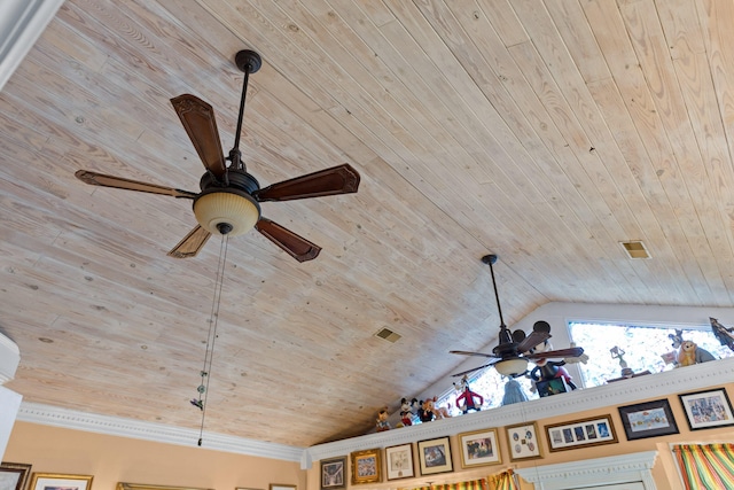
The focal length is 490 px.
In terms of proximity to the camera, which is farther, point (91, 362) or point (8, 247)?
point (91, 362)

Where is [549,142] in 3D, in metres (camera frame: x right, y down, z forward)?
(0.95, -0.53, 2.53)

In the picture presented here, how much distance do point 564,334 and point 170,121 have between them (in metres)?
4.21

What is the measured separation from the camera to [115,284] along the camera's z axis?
3490 millimetres

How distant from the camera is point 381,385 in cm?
554

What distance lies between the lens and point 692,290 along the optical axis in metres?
4.00

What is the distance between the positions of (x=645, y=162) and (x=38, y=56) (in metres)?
3.02

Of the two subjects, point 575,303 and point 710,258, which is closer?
point 710,258

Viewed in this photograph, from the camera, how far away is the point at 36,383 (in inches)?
158

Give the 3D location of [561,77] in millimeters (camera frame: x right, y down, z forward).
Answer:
(836, -720, 2107)

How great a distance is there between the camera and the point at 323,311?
4.29 m

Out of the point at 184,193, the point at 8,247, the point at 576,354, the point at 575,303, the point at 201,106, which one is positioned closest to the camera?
the point at 201,106

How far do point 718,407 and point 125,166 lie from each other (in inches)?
181

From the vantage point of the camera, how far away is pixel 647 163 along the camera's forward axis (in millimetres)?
2508

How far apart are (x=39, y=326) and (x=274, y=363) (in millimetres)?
1937

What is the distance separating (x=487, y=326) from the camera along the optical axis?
5.22 meters

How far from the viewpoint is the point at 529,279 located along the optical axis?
4539 mm

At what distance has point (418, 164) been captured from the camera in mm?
3033

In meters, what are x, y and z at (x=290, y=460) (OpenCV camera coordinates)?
(-0.92, 2.61, 5.94)

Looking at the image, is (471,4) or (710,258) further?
(710,258)

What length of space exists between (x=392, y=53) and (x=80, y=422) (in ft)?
14.1

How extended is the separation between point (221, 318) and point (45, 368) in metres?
1.43

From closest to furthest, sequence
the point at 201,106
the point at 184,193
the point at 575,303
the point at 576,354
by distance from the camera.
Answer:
the point at 201,106 < the point at 184,193 < the point at 576,354 < the point at 575,303
